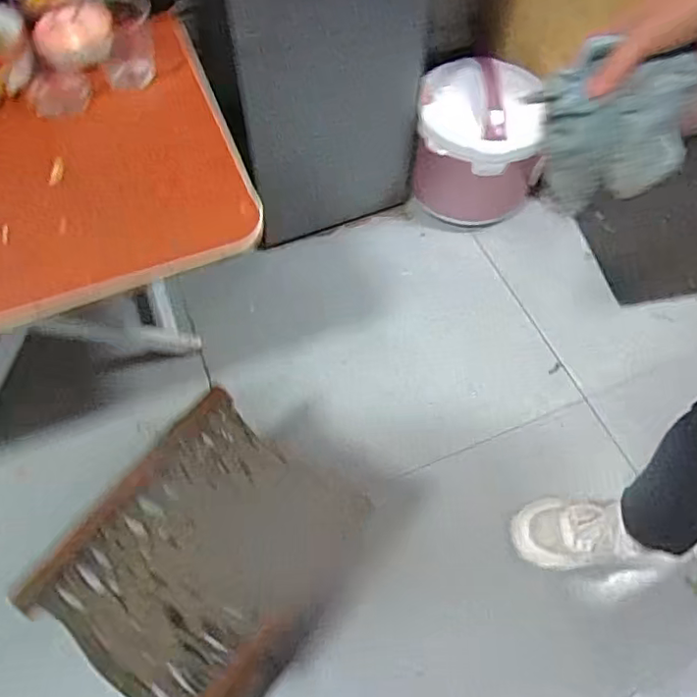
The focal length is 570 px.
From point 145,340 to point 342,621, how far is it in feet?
1.726

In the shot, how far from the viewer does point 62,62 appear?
67.2 centimetres

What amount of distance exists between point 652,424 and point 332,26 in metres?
0.846

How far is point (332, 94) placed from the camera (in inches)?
41.77

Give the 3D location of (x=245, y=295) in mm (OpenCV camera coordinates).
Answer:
(-194, -101, 1074)

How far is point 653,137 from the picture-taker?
427mm

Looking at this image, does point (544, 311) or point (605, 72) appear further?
point (544, 311)

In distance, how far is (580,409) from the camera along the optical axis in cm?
97.6

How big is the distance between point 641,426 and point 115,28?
0.954m

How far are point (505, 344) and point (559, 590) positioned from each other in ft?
1.358

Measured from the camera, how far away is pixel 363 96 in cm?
108.1

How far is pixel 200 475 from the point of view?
650mm

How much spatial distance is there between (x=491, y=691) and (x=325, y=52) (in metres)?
1.028

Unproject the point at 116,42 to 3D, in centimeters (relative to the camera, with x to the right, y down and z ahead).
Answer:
(-28.4, -37.4, 67.5)

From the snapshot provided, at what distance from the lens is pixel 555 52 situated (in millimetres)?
1023

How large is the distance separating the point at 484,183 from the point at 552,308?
0.930ft

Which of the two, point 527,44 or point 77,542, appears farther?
point 527,44

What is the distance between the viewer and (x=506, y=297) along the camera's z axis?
1107 mm

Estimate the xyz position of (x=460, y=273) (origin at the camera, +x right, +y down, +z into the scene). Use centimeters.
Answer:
(22.2, -15.0, 112.8)

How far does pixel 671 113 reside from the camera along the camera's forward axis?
409mm

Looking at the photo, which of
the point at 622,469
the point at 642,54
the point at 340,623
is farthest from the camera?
the point at 622,469

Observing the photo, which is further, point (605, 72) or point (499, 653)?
point (499, 653)

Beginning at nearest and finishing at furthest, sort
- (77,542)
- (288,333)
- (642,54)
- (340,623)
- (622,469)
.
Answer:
(642,54) < (77,542) < (340,623) < (622,469) < (288,333)
